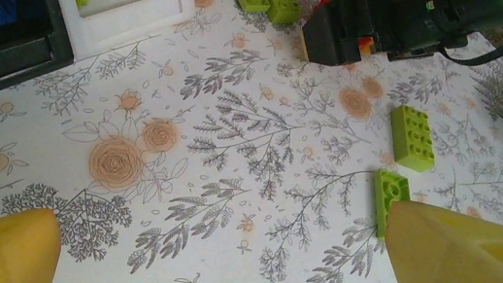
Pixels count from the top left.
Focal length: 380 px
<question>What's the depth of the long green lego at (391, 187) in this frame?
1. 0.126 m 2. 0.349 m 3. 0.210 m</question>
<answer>2.</answer>
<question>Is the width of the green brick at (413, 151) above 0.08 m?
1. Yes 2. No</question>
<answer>2.</answer>
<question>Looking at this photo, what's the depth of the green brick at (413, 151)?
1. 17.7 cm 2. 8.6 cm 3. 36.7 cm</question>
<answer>3.</answer>
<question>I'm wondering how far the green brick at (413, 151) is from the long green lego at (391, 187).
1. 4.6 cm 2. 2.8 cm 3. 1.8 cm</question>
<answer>1.</answer>
